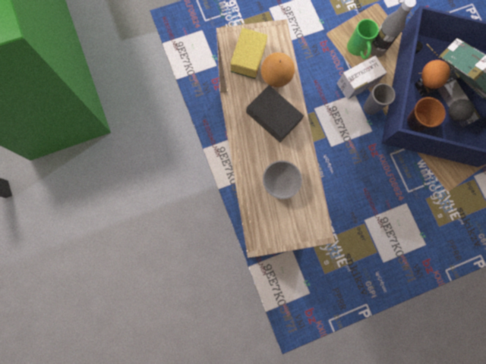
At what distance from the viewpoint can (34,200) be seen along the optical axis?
1.910 meters

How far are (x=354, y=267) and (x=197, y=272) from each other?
962 millimetres

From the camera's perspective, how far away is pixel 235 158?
1.136 m

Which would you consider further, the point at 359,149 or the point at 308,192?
the point at 359,149

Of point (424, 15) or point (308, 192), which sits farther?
point (424, 15)

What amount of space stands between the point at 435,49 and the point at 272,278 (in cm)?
89.4

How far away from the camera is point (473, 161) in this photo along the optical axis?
3.733 feet

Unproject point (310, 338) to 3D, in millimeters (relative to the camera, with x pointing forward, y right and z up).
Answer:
(1056, 186, -428)

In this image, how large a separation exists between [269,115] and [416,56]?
2.347 ft

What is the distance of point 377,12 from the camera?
4.147ft

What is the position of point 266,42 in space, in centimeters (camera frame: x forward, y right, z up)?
(86.4, 5.3, 31.1)

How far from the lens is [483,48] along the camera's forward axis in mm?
1236

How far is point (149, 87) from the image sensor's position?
6.727ft

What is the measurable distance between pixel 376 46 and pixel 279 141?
0.599 metres

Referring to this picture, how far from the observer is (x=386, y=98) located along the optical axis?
1.136 metres

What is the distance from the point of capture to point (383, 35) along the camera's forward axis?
112.9 centimetres

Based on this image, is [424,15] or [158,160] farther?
[158,160]
